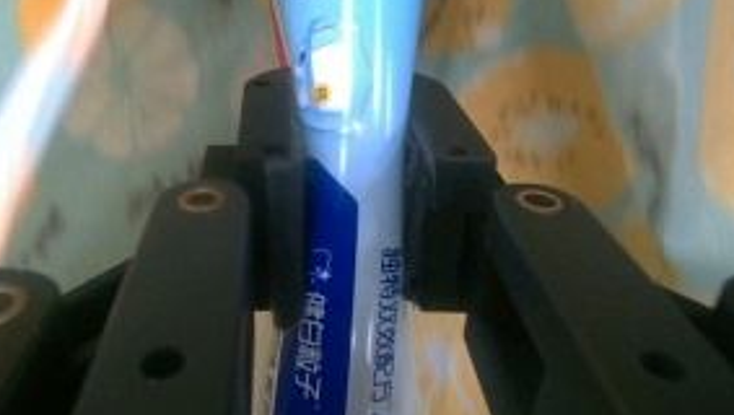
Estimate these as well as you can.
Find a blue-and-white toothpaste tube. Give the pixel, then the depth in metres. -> <348, 16>, 0.09 metres
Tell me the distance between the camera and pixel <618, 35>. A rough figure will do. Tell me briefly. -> The camera is separated from pixel <618, 35> by 0.16 metres.
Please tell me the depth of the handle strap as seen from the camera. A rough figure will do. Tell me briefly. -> There isn't a handle strap in this view.
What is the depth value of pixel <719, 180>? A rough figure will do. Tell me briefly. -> The camera depth at pixel <719, 180> is 0.16 metres.
